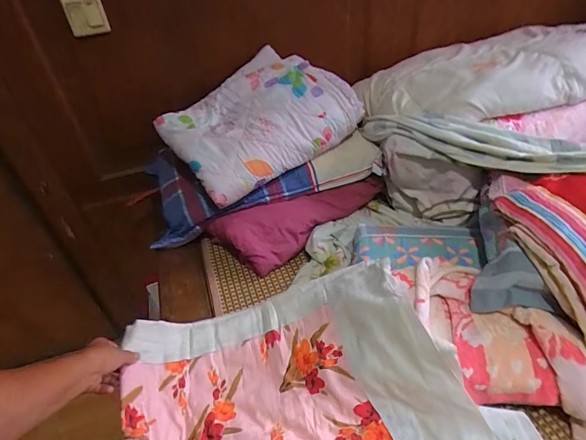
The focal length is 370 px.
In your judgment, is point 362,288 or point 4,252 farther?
point 4,252

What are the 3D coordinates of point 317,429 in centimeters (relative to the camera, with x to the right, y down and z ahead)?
(3.7, 32.0, 56.2)

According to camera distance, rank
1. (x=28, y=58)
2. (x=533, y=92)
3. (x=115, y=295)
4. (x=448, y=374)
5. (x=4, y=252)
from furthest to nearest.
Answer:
(x=115, y=295) > (x=4, y=252) > (x=28, y=58) > (x=533, y=92) > (x=448, y=374)

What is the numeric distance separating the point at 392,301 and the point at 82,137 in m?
1.012

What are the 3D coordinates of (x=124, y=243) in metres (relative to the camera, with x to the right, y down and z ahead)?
(-0.582, 0.083, 1.276)

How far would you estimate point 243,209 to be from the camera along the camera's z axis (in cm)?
91.3

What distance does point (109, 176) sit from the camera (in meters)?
1.167

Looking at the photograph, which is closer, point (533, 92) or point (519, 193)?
point (519, 193)

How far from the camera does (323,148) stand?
962 mm

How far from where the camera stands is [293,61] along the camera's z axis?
1.052 meters

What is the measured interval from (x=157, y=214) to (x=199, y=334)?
635 mm

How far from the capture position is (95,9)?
838 mm

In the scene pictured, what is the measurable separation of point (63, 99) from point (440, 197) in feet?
3.408

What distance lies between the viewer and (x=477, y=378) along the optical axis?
57.1 centimetres

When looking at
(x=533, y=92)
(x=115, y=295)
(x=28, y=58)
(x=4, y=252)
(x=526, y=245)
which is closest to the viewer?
(x=526, y=245)

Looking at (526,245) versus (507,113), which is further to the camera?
(507,113)

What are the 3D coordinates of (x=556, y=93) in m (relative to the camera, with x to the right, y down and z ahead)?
(0.593, -0.285, 0.831)

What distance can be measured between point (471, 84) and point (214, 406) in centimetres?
84.7

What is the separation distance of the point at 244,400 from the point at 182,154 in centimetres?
56.1

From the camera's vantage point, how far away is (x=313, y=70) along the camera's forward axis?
0.980m

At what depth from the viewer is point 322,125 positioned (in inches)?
37.80

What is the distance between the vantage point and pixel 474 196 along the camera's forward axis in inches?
32.65

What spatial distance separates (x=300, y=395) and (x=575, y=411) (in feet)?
1.348
